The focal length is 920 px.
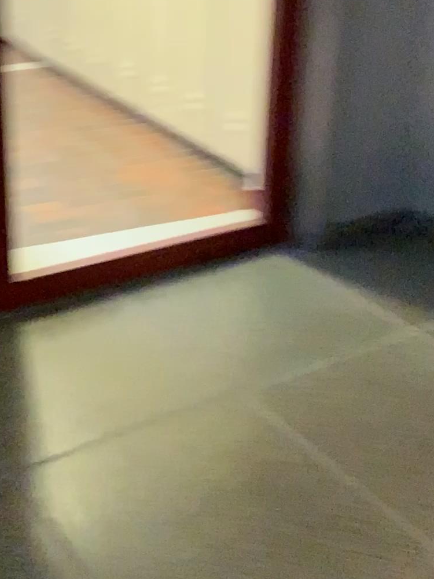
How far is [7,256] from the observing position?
2992 mm

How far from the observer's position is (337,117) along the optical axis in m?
3.28

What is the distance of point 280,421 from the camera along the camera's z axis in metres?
2.47

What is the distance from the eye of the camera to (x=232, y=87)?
13.4 feet

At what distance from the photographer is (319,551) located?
80.6 inches

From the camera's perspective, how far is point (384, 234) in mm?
3604

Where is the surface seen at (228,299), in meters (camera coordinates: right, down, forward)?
(0.04, 0.03, 3.10)

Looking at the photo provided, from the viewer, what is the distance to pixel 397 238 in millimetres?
3581

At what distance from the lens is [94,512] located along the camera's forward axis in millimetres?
2117

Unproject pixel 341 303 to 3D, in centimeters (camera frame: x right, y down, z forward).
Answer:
(41, 4, 310)

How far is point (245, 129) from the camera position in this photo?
13.4 feet

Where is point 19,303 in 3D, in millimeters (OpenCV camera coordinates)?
(-630, 48, 2939)
